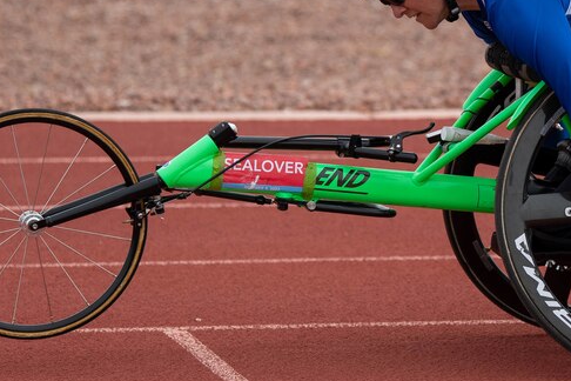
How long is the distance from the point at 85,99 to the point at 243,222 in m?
6.73

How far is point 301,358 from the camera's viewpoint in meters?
10.1

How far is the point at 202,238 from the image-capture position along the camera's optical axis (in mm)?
13655

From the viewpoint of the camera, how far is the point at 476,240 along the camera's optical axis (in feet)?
34.0

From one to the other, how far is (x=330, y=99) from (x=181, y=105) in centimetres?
109

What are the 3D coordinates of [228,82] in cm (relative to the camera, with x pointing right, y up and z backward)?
(-44, 82, -2225)

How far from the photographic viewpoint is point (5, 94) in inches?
846

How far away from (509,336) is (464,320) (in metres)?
0.47

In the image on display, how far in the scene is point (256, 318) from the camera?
11.1m

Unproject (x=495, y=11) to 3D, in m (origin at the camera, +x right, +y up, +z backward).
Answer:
(0.64, 0.55, -8.88)

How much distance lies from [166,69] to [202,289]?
1141cm

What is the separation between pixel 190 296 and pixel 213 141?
8.22ft

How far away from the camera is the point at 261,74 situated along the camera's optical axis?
902 inches

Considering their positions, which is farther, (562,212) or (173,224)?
(173,224)

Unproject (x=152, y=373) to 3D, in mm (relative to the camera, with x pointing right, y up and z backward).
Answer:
(-449, -615, -9796)

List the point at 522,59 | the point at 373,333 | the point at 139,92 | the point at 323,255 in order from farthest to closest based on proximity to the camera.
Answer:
the point at 139,92 > the point at 323,255 > the point at 373,333 > the point at 522,59

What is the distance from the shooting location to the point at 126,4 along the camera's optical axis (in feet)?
89.5

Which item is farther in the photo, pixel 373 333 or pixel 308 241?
pixel 308 241

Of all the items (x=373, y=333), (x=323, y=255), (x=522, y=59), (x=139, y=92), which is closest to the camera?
(x=522, y=59)

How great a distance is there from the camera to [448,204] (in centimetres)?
943

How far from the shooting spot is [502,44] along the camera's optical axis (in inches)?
364

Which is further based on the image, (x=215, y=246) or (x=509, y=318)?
(x=215, y=246)

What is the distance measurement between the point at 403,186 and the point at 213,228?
186 inches
